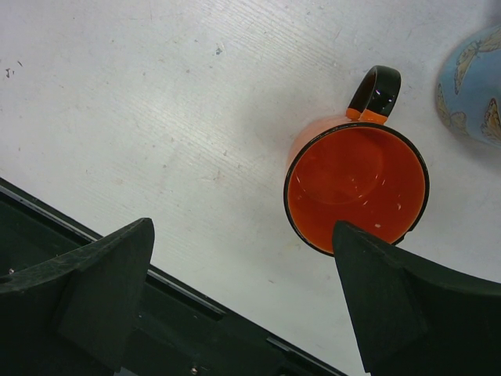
If the orange mug at (356, 188) were moved slightly leftward in the frame, would it get farther from the blue butterfly mug at (473, 94) in the image? Format: JSON
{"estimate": "yes"}

Which side of the photo, top or bottom, should a crop start from so that the orange mug at (356, 188) disappears before the blue butterfly mug at (473, 94)? Format: JSON
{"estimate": "bottom"}

Suppose a haze effect is added that grows stronger toward the bottom of the picture; which of the orange mug at (356, 188) or the blue butterfly mug at (473, 94) looks hazier? Format: JSON
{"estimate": "the orange mug"}

Between saying the blue butterfly mug at (473, 94) is on the photo's right and saying it is on the photo's left, which is the mistake, the first or the second? Format: JSON
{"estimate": "the second"}

If the camera were rotated 180 degrees about its viewing axis, would the orange mug at (356, 188) appear to the right of the gripper? Format: JSON
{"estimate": "no"}

